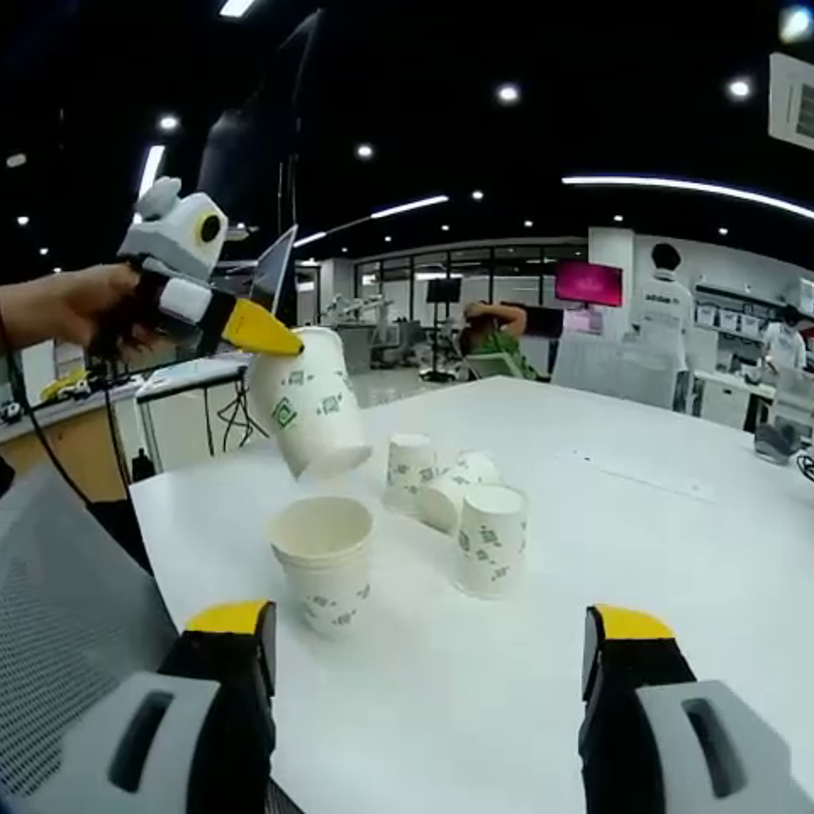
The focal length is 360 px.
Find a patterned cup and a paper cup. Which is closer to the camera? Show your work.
Patterned cup: pixel (412, 458), depth ≈ 39.8 cm
Paper cup: pixel (496, 509), depth ≈ 27.1 cm
Compare the depths: 27.1 < 39.8
Closer to the camera: paper cup
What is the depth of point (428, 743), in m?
0.156
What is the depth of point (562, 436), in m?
0.690
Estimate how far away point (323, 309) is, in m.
5.425
